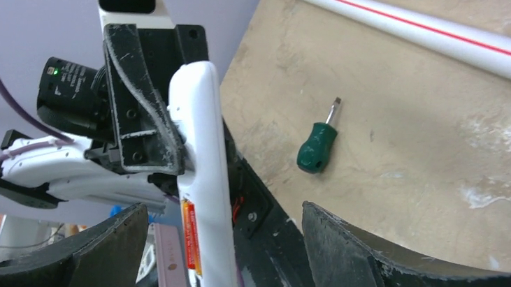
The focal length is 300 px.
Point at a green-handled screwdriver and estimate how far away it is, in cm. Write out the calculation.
Position in the image: (314, 149)
Opposite edges: (311, 131), (335, 138)
Apparent span = sqrt((335 - 311)^2 + (138 - 131)^2) = 25 px
Real span ≈ 2.8 cm
Depth = focal length * real span / apparent span = 300 * 2.8 / 25 = 33.6 cm
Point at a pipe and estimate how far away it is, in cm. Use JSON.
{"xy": [479, 47], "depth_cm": 22.8}
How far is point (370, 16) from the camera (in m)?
0.33
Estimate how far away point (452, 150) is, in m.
0.25
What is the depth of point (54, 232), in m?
1.08
